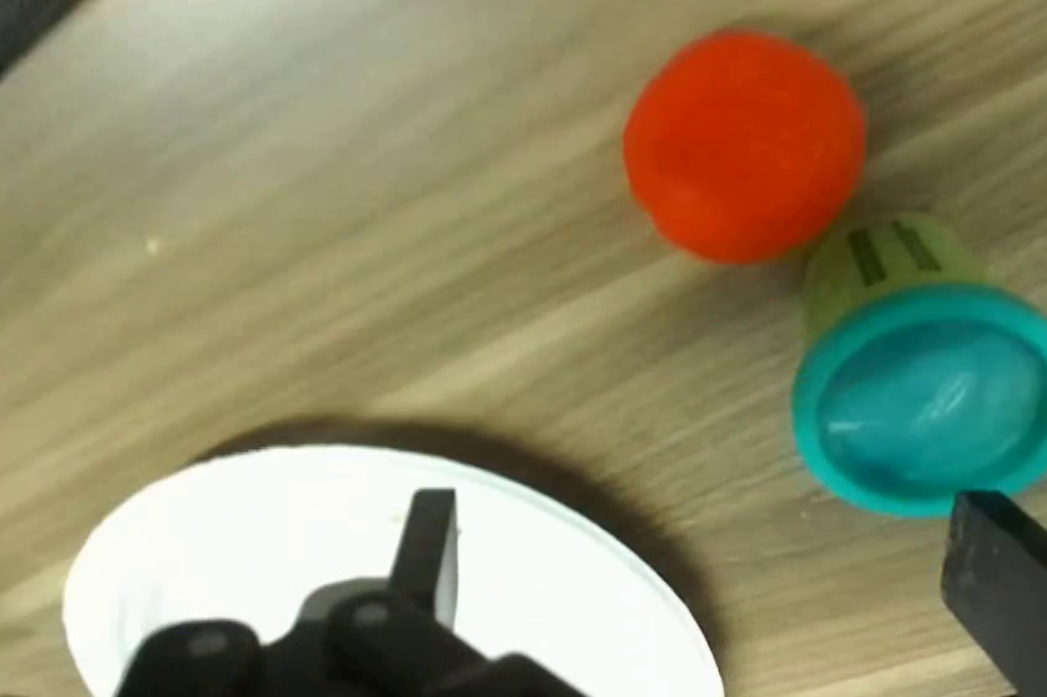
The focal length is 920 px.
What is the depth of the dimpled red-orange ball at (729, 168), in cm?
17.4
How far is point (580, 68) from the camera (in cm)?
20.1
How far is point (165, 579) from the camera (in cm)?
30.9
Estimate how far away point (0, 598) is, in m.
0.337
